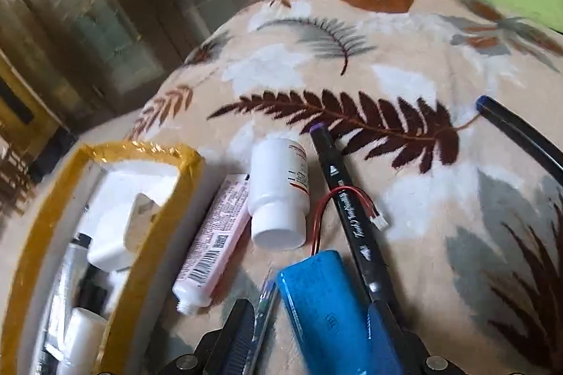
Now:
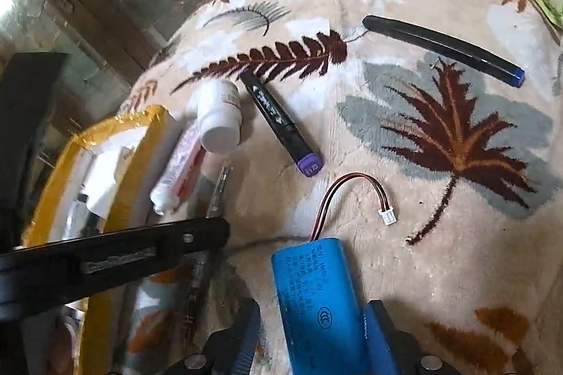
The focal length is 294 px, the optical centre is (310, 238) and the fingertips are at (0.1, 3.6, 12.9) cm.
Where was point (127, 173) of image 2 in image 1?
[146, 249]
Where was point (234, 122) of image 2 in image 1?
[300, 218]
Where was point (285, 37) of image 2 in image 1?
[373, 89]
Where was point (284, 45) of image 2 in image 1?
[372, 101]
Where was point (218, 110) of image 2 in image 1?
[282, 198]
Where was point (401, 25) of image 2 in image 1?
[521, 124]
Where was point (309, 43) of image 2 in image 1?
[406, 111]
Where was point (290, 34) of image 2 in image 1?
[380, 86]
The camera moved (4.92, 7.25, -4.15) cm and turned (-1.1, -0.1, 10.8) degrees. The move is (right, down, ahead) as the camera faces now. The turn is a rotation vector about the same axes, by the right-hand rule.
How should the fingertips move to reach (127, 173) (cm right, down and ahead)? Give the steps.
Same point in image 1: (146, 249)
Lens distortion: too large to triangulate
Depth ≈ 19.2 cm
Right of the camera ≈ -14.1 cm
Down from the camera ≈ -5.0 cm
From the fingertips = (right, down, depth) - fingertips = (-14.1, -5.0, 19.2) - (0.1, 3.6, 12.9) = (-14.2, -8.6, 6.3) cm
If I closed now, would that point be between the fingertips? no
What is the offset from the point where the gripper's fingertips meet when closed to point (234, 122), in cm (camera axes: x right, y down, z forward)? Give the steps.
Same point in image 1: (300, 218)
Lens distortion: too large to triangulate
Depth ≈ 19.5 cm
Right of the camera ≈ -5.4 cm
Down from the camera ≈ -8.4 cm
From the fingertips = (right, down, depth) - fingertips = (-5.4, -8.4, 19.5) - (0.1, 3.6, 12.9) = (-5.5, -12.0, 6.6) cm
If I closed now, would that point be between the fingertips? no
